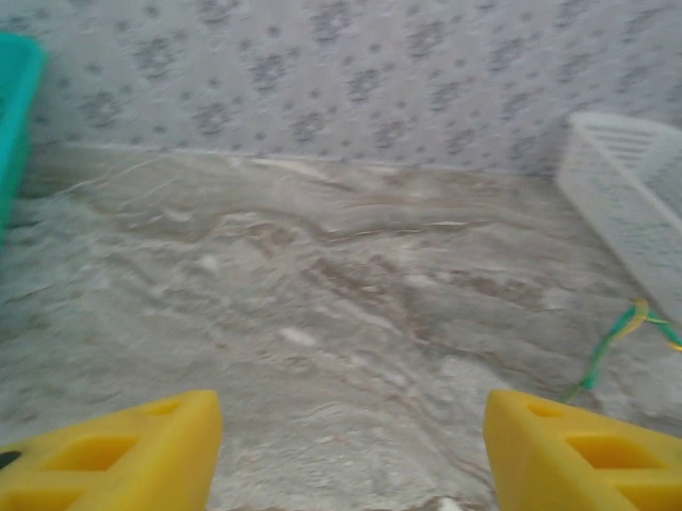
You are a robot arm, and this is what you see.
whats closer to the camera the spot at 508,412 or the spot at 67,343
spot at 508,412
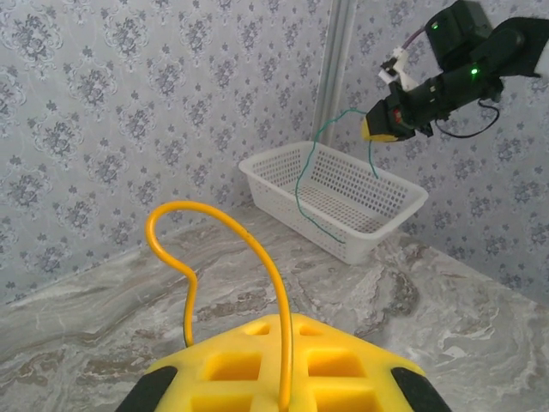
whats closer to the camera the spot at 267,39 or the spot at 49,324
spot at 49,324
